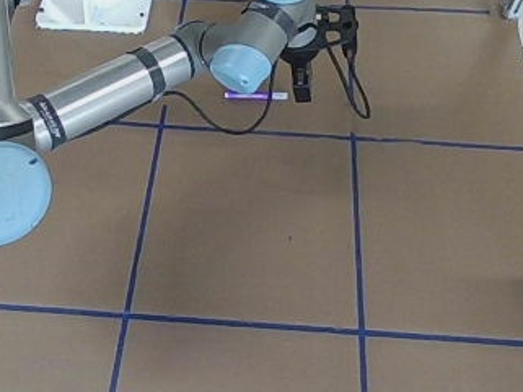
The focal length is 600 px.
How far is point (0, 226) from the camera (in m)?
0.628
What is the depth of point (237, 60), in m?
0.809
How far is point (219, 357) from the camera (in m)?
0.981
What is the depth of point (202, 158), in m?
1.207
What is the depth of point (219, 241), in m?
1.101
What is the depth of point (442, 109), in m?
1.284
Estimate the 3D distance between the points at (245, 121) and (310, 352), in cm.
49.0
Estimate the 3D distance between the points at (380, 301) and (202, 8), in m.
0.808
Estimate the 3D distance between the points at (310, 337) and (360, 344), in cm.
8.4
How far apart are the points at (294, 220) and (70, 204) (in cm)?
42.6
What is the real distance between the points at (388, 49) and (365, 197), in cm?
40.9
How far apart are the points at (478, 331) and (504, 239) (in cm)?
18.9
